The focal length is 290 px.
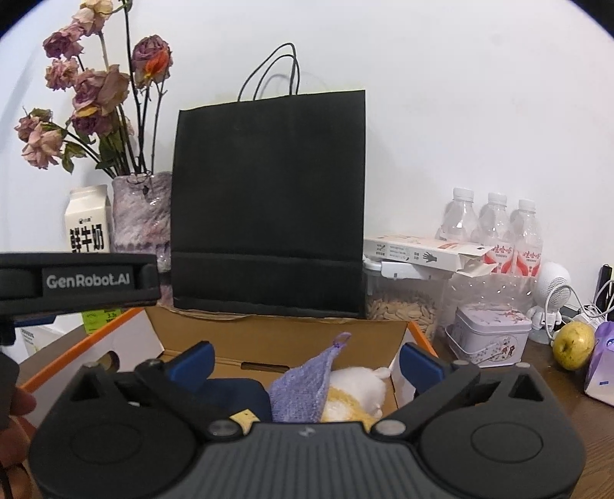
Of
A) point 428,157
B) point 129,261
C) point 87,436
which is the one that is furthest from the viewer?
point 428,157

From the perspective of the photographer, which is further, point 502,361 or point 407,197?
point 407,197

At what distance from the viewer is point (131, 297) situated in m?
0.095

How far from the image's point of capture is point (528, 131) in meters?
0.336

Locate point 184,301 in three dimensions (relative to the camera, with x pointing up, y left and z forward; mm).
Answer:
(-34, 175, 378)

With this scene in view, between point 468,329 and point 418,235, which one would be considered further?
point 418,235

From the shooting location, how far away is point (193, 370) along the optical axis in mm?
105

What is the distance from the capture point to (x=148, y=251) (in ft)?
1.196

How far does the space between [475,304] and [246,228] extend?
13.24 inches

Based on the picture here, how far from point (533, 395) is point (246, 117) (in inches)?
14.54

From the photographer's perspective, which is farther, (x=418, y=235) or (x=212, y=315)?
(x=418, y=235)

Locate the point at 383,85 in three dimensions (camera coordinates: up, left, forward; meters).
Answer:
(0.303, -0.119, 0.364)

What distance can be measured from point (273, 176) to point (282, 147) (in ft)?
0.122

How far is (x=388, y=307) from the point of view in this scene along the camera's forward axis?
1.165 ft

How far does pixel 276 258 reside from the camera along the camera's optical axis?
344mm

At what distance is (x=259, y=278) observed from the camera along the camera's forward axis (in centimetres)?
35.4

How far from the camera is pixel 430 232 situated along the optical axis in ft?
1.380

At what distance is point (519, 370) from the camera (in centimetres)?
7.2

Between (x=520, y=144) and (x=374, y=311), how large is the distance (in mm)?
388

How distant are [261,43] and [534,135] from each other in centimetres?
50.4

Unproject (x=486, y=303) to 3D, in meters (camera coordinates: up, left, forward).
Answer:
(-0.039, -0.270, 0.372)

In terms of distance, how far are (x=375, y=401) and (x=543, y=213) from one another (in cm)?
44.9

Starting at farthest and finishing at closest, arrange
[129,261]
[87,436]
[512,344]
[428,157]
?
1. [428,157]
2. [512,344]
3. [129,261]
4. [87,436]
